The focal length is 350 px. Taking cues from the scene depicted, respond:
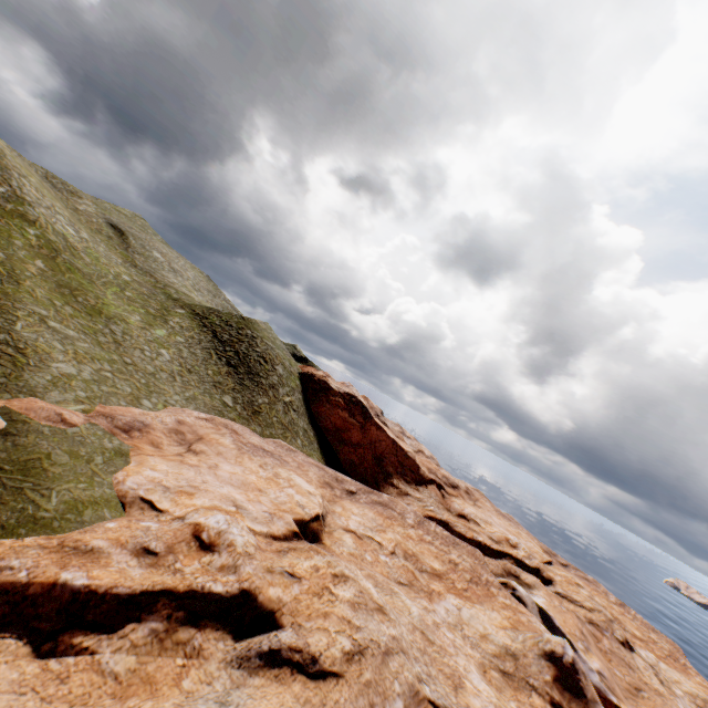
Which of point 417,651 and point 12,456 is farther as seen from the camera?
point 417,651

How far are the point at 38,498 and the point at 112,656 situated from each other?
7.78m

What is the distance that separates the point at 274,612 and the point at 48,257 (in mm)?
36112

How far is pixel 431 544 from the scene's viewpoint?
32094 mm

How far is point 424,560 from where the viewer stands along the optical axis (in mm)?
29469

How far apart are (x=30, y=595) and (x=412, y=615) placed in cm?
1878

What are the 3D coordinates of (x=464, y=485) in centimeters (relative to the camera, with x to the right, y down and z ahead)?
(1913, 2279, 6153)

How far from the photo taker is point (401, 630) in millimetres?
17672

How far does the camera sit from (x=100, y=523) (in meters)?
16.3

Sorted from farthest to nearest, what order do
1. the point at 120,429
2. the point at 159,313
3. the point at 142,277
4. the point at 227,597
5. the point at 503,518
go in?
the point at 503,518
the point at 142,277
the point at 159,313
the point at 120,429
the point at 227,597

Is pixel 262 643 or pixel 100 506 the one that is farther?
pixel 100 506

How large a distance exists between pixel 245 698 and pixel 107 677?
4.42 m

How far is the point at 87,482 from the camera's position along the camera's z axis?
17750 mm

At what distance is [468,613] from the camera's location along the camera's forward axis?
25703 millimetres

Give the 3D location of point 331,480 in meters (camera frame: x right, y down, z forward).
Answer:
(-2.18, 12.19, 34.06)

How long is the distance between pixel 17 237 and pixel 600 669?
201 feet

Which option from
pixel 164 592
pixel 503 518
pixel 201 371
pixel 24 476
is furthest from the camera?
pixel 503 518

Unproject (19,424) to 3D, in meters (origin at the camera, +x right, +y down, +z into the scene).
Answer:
(-16.69, 3.50, 17.66)

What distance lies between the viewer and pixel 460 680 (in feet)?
58.4

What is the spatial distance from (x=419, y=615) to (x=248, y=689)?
13.2 meters

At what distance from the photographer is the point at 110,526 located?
16.1m

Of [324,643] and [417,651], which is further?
[417,651]

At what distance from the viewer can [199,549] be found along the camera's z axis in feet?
53.8
